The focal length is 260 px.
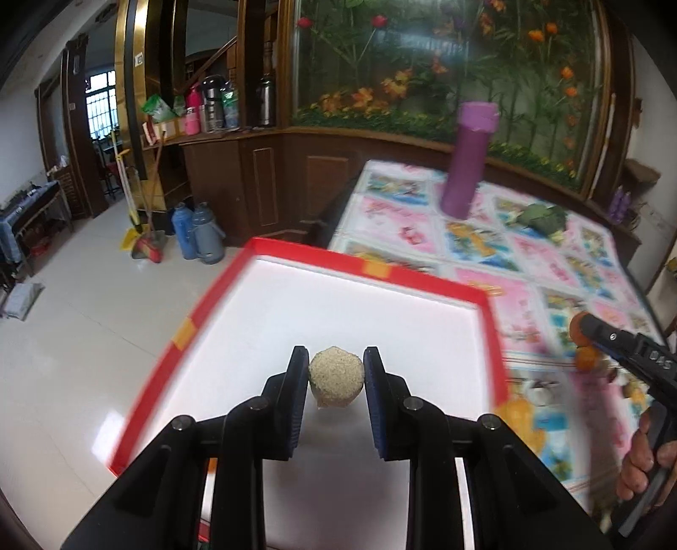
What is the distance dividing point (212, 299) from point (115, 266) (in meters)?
1.942

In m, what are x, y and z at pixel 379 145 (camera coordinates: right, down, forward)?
(0.210, -0.670, 1.105)

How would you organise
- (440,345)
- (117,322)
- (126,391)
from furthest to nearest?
1. (117,322)
2. (126,391)
3. (440,345)

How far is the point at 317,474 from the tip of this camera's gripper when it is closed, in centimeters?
8.3

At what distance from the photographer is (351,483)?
0.420 ft

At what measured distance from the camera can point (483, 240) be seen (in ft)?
1.219

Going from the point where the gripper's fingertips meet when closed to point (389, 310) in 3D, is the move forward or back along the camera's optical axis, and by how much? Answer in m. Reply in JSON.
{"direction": "forward", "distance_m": 0.109}

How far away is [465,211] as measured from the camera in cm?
40.7

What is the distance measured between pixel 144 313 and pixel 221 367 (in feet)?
4.446

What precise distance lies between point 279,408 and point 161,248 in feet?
6.395

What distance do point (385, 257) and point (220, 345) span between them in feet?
0.694

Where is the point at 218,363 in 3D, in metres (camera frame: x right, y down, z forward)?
(-0.090, 0.059, 0.181)

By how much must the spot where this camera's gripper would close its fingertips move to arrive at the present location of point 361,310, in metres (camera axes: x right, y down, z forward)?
(0.023, -0.013, 0.104)

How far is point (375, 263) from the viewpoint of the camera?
0.816ft

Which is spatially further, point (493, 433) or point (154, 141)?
point (154, 141)

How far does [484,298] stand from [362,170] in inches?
16.06

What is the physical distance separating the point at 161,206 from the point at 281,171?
0.993 metres

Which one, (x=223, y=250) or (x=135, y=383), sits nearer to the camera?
(x=135, y=383)

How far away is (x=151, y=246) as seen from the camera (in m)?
1.431

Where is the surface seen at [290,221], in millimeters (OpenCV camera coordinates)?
(-276, -394, 1527)

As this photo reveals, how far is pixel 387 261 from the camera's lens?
1.008 ft

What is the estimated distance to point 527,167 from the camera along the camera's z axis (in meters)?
0.984

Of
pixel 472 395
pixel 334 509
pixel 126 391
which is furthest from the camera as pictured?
pixel 126 391

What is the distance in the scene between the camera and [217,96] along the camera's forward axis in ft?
3.701

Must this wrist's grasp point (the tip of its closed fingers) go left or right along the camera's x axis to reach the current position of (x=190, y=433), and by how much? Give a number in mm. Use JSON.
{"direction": "left", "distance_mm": 43}

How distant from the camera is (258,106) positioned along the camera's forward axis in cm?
115.7

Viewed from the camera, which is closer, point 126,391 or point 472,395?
point 472,395
